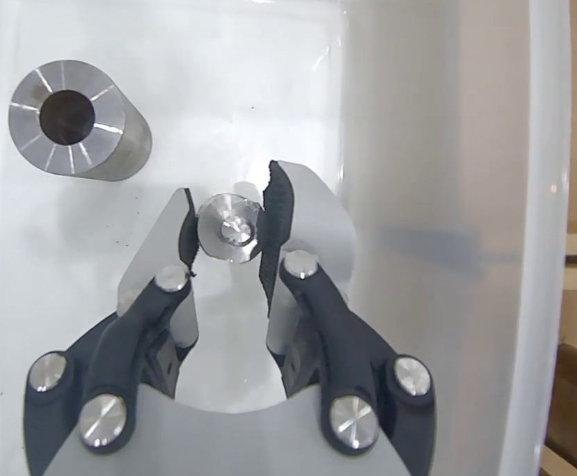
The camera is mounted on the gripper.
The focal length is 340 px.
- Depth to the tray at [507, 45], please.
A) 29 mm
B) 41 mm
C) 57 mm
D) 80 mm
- D
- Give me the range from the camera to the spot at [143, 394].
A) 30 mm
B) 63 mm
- B
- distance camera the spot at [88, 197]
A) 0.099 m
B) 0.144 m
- B
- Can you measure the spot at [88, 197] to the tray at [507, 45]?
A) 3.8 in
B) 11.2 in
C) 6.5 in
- C
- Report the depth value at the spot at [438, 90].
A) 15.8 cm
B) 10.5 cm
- B
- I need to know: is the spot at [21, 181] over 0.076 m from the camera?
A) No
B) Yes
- B
